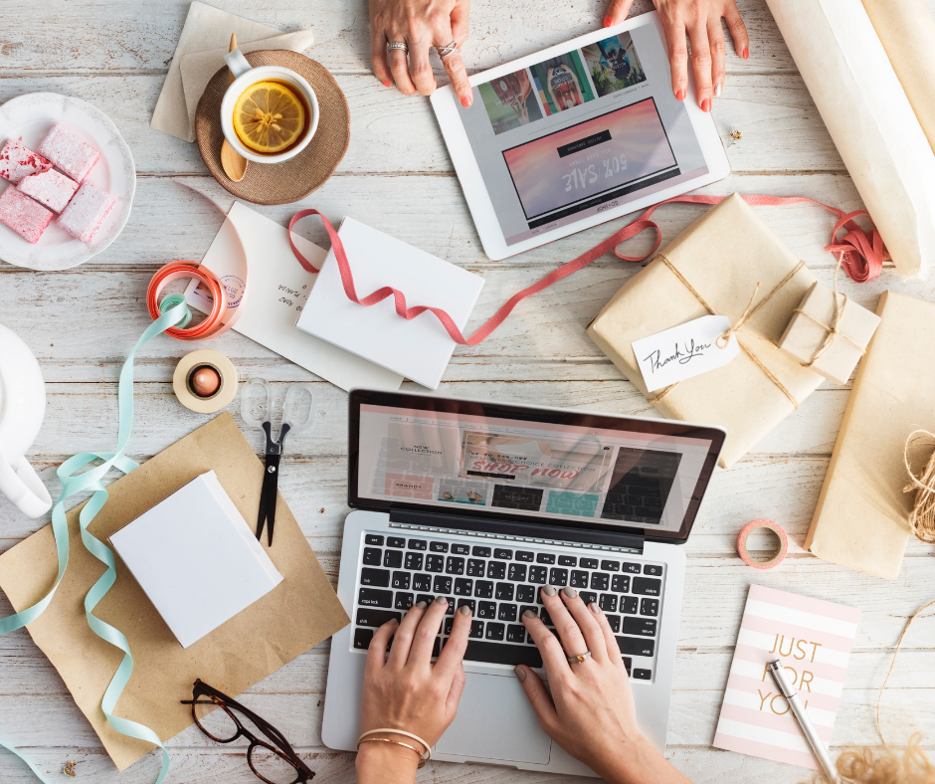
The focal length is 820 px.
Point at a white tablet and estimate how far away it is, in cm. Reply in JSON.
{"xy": [575, 136], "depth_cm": 76.4}
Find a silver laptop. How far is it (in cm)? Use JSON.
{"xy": [512, 545], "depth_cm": 75.1}
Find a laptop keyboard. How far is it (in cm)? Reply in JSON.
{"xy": [505, 592], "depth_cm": 75.3}
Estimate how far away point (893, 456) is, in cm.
76.6
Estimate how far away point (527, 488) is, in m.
0.716
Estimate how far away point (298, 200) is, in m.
0.763
